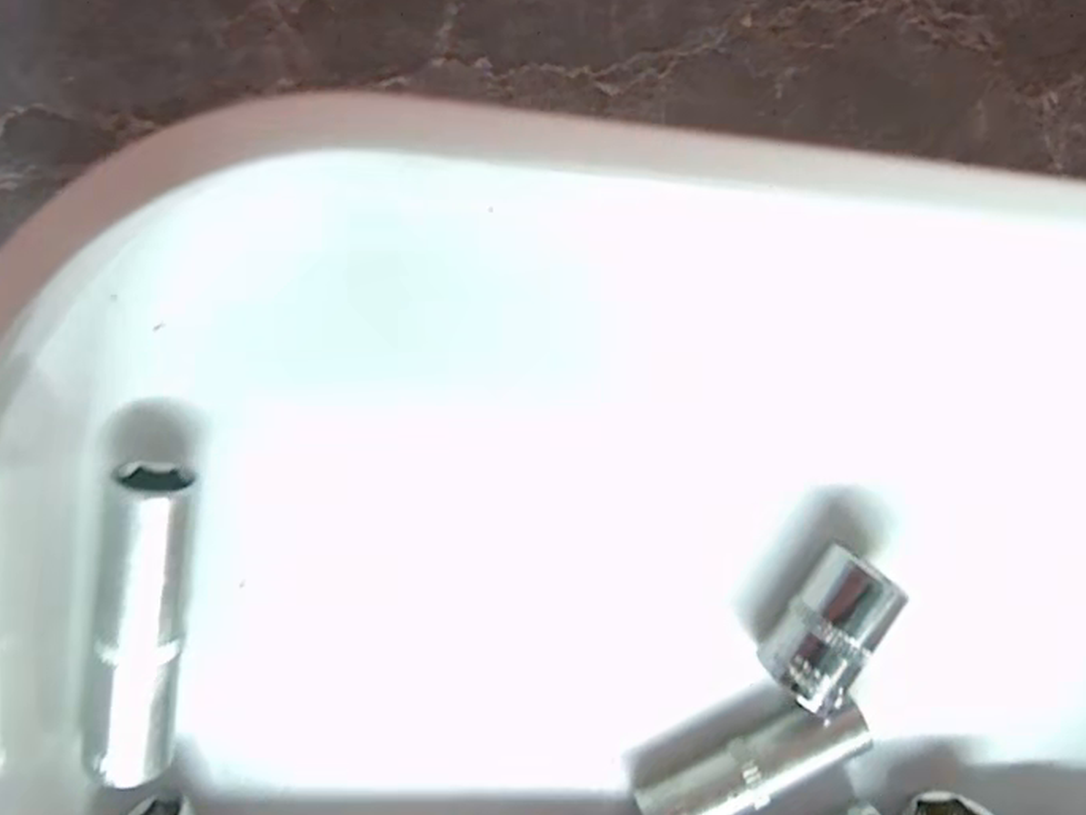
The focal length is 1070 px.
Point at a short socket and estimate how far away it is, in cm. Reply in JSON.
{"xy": [842, 609], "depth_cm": 19.6}
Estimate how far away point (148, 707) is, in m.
0.177
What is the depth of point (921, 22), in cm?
19.0
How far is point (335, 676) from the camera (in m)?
0.190
